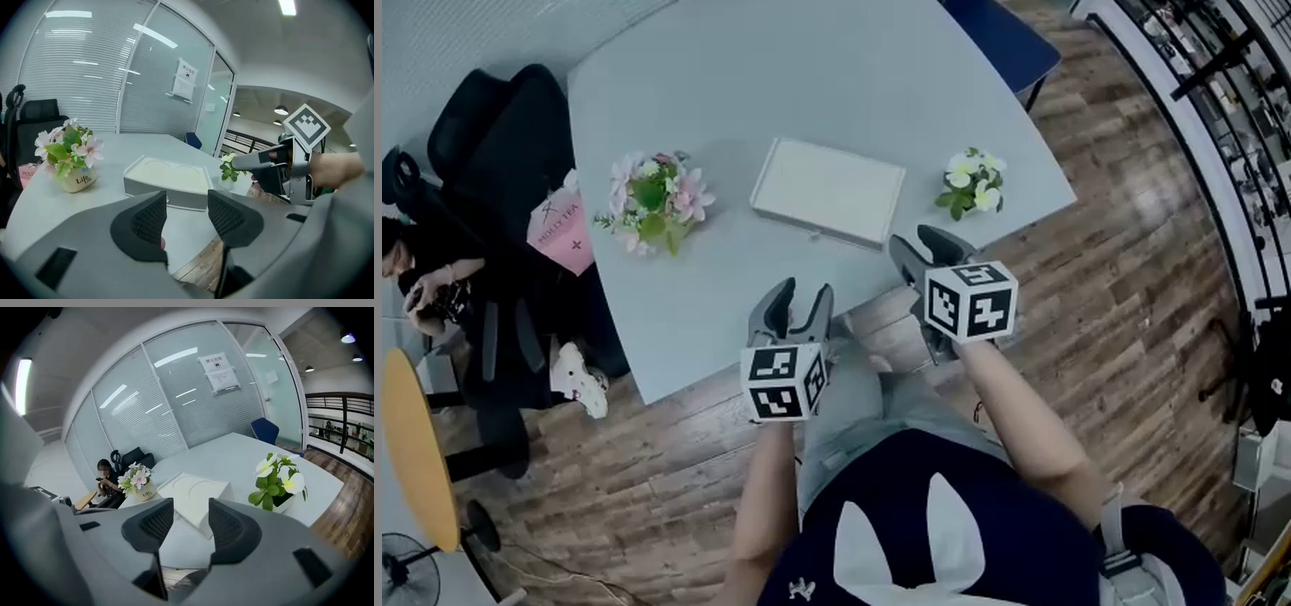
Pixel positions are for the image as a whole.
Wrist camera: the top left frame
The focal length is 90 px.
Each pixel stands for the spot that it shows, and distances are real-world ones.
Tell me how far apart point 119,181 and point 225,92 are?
8.007 ft

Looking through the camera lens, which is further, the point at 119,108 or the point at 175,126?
the point at 175,126

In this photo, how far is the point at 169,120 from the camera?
44.98 inches

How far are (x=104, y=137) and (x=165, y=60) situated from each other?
98.9cm

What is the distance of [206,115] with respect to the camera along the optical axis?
1.695 m

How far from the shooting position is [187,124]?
54.07 inches

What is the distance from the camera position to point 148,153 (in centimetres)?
53.8

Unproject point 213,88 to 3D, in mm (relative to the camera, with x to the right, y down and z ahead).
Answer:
(504, -1159, 1564)

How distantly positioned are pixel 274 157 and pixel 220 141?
2330 mm

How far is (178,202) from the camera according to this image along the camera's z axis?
0.788 feet

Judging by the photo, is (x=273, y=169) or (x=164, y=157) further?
(x=164, y=157)

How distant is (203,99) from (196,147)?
2.584ft

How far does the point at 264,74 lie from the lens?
1478mm

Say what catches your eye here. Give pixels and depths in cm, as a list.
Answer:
- box (167, 178): 26.0 cm

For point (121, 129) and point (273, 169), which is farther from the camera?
point (121, 129)

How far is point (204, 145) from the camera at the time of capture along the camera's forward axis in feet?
6.570

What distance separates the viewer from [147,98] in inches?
33.72

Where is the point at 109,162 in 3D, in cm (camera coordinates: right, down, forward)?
(-34.8, 5.9, 35.3)
